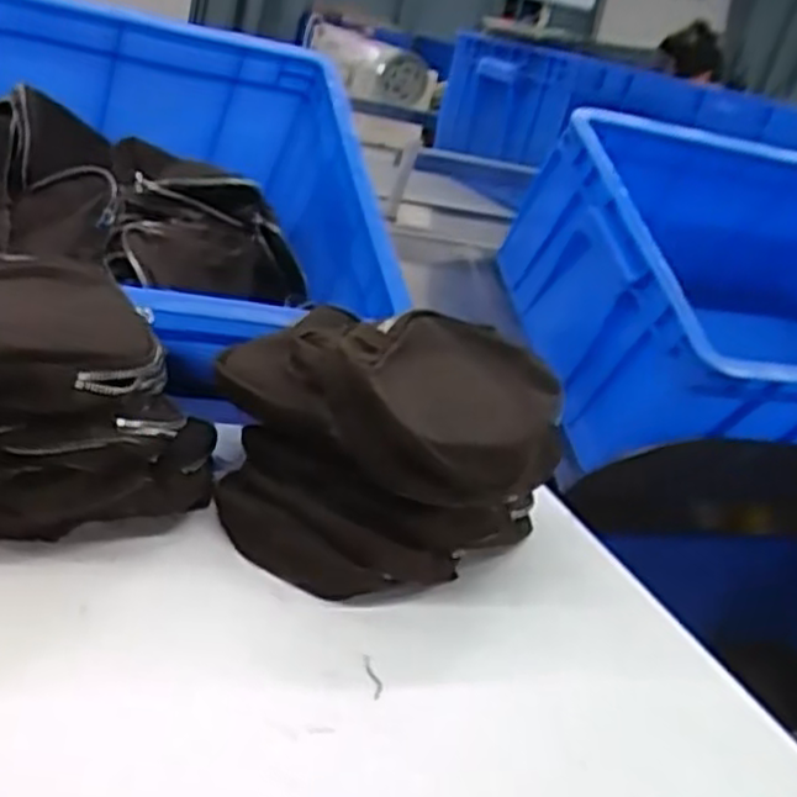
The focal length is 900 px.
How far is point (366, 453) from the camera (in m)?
0.490
